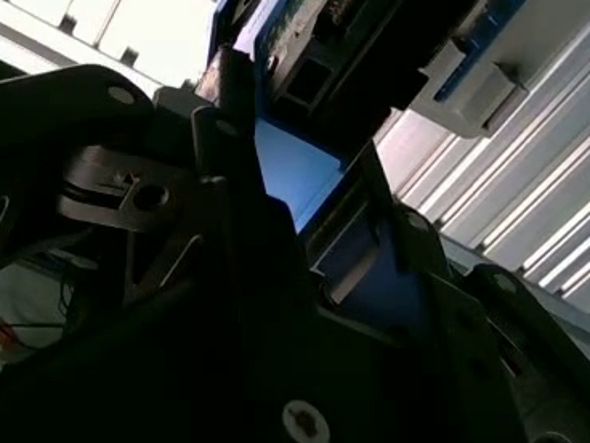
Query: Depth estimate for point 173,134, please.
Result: In camera coordinates, point 173,134 has a depth of 11.2 centimeters.
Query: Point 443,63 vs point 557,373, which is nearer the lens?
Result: Between point 557,373 and point 443,63, the nearer to the camera turns out to be point 557,373.
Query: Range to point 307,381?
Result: Point 307,381 sits 7.4 centimeters from the camera.
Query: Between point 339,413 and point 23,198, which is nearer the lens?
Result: Of point 23,198 and point 339,413, the shallower in depth is point 339,413.
